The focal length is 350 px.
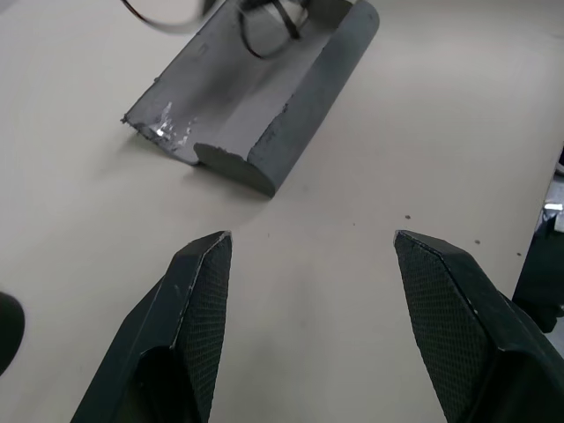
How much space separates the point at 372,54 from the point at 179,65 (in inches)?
5.45

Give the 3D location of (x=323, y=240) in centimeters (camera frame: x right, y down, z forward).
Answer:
(2.2, 1.5, 18.7)

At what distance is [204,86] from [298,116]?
0.089 m

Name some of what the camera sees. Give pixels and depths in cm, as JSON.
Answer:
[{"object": "case", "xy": [256, 96], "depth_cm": 25.1}]

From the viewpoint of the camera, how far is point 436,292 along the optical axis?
0.252ft

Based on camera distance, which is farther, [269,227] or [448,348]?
[269,227]

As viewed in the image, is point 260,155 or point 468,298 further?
point 260,155

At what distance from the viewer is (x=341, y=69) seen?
230mm

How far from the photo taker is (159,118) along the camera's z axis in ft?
0.798

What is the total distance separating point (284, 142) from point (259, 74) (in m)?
0.086

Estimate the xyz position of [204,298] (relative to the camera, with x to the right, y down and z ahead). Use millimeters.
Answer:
(-17, 18, 73)

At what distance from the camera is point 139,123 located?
0.233 metres

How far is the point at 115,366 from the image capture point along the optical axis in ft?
0.189

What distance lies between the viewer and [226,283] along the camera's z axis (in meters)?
0.096

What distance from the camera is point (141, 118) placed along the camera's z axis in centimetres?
23.5

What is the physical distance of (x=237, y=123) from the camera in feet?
0.796

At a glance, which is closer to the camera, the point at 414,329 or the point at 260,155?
the point at 414,329

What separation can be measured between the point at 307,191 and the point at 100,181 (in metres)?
0.150
